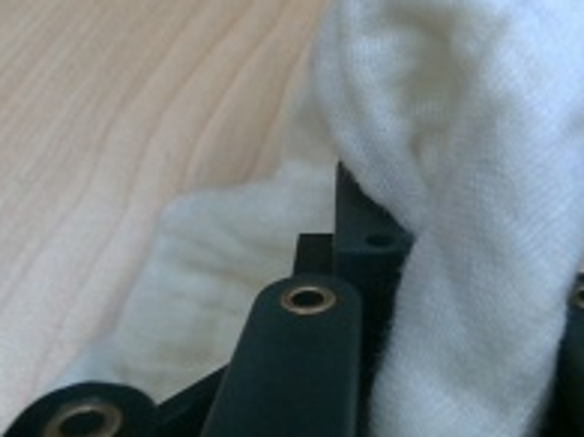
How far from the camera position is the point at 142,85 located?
8.57 inches

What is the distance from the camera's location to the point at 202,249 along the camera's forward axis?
0.605 ft

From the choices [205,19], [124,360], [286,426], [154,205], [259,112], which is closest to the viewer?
[286,426]

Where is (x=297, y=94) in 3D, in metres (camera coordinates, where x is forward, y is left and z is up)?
(0.222, -0.003, 0.042)

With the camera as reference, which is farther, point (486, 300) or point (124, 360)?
point (124, 360)

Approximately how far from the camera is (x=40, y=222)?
0.187 metres

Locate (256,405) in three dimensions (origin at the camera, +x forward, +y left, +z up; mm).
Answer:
(60, 3, -17)

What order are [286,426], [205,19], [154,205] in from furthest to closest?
[205,19], [154,205], [286,426]

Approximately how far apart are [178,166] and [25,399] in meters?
0.077

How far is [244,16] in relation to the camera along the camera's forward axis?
9.51 inches

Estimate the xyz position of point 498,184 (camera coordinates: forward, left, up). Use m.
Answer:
(0.069, -0.023, 0.004)

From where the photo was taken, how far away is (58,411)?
2.47 inches

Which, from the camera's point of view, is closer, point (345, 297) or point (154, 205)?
point (345, 297)

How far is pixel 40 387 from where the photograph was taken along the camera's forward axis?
6.41 inches

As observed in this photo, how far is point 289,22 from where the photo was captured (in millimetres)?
242

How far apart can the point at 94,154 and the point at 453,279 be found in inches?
6.00

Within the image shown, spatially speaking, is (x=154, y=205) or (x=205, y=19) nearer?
(x=154, y=205)

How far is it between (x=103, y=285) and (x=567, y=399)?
0.136 m

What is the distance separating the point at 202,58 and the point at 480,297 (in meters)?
0.178

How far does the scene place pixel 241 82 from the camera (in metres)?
0.223

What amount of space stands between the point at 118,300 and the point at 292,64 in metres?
0.103

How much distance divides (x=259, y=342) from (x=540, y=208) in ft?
0.109

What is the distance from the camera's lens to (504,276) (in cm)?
6.8
